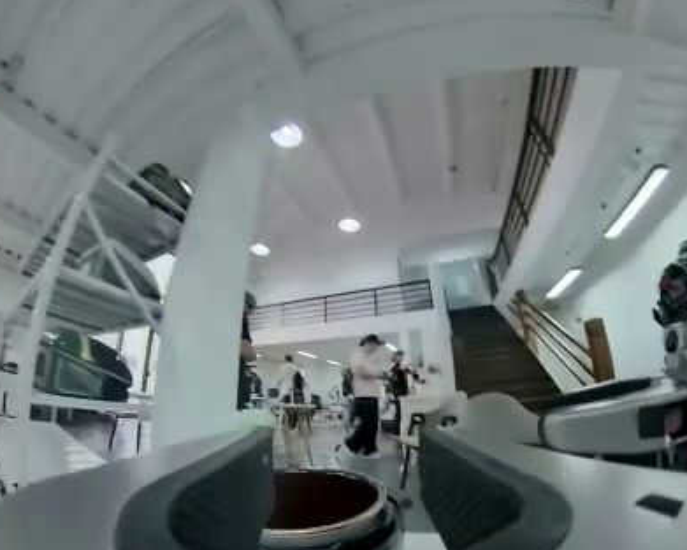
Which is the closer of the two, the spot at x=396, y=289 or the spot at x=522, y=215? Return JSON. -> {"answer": "spot at x=522, y=215"}
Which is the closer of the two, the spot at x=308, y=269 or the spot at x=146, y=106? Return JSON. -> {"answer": "spot at x=146, y=106"}
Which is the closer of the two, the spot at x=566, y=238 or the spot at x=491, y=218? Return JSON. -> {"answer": "spot at x=566, y=238"}
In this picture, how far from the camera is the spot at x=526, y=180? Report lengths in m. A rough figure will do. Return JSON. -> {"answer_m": 3.3}
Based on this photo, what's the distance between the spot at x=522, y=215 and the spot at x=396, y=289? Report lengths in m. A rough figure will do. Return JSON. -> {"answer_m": 3.7}
